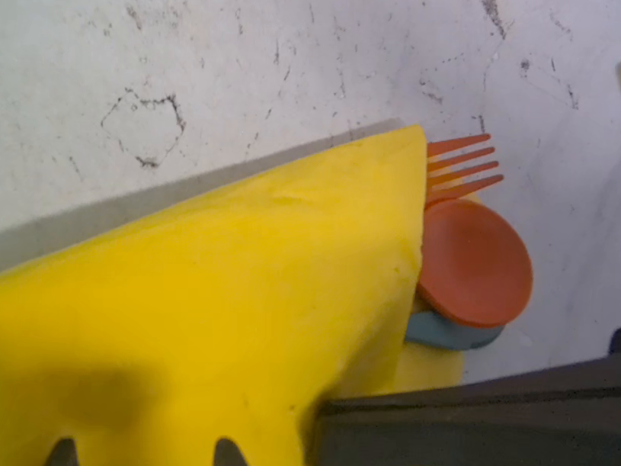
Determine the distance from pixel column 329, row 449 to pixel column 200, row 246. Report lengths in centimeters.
I'd say 5.8 cm.
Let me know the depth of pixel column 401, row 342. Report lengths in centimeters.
It's roughly 17.9 cm from the lens.
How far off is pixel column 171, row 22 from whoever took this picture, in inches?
That's 5.6 in.
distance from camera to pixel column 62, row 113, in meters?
I'd estimate 0.113 m.
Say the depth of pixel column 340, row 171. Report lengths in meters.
I'd estimate 0.172 m.
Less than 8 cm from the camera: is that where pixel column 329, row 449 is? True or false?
false
